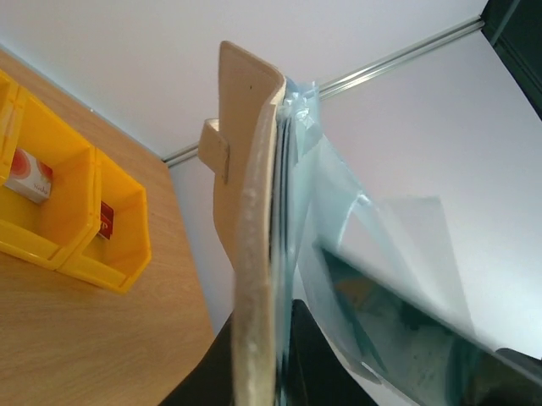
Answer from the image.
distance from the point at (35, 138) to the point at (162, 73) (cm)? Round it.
The distance separating the point at (35, 138) and the point at (162, 73) is roughly 32 cm.

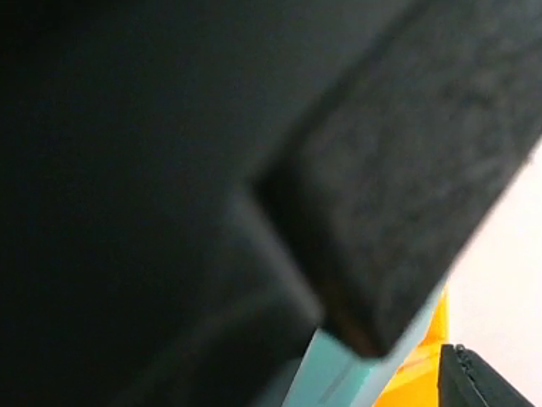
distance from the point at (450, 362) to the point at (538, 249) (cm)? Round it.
The distance separating the point at (450, 362) and the point at (538, 249) is roughly 55 cm.

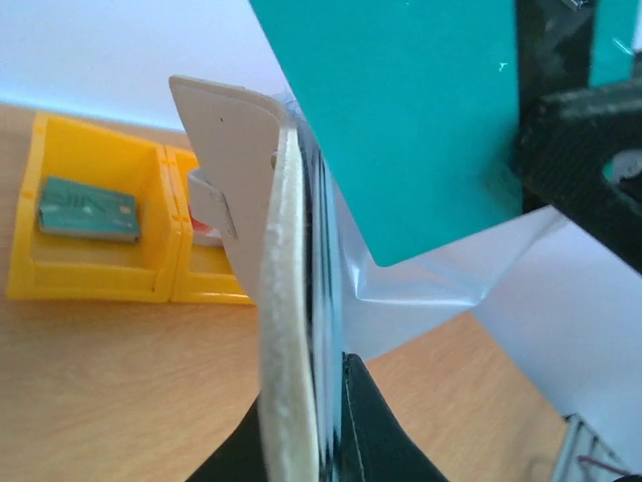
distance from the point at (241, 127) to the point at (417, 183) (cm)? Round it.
The distance separating the point at (241, 127) and the point at (417, 183) is roughly 5 cm.

